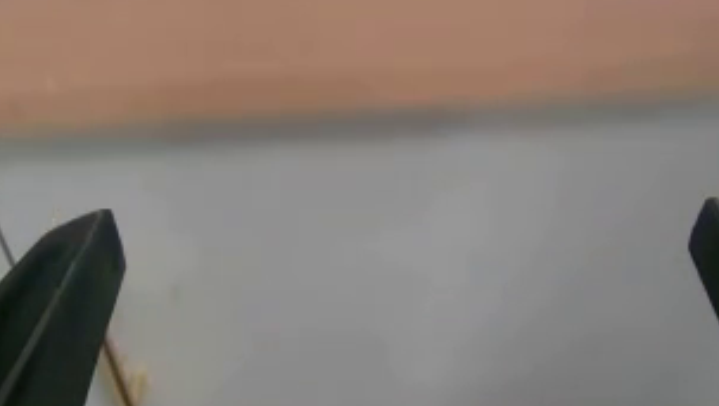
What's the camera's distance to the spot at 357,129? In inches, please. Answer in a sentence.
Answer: Along the camera's viewing axis, the spot at 357,129 is 12.4 inches out.
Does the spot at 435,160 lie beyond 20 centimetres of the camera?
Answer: yes
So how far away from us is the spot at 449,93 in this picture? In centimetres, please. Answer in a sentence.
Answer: From the lens, the spot at 449,93 is about 29.8 centimetres away.
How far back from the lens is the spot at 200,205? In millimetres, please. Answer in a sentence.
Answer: In this image, the depth of the spot at 200,205 is roughly 338 millimetres.
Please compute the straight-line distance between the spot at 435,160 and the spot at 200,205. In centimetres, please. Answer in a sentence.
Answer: The distance of the spot at 435,160 from the spot at 200,205 is about 10.4 centimetres.
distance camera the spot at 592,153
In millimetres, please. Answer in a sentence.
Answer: From where the picture was taken, the spot at 592,153 is about 333 millimetres away.
